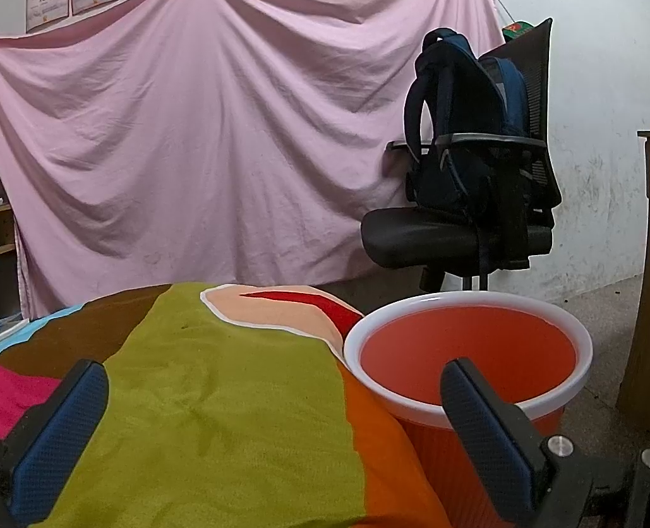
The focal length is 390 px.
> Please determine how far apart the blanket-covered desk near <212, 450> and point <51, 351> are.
About 24.7 cm, straight-line.
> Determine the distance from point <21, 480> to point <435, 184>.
I get 92.1 cm.
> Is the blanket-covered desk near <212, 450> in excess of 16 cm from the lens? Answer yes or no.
Yes
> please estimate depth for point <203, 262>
Roughly 121.3 cm from the viewpoint.
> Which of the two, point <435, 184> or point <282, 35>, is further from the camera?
Point <282, 35> is deeper.
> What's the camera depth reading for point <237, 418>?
Estimated at 23.8 cm.
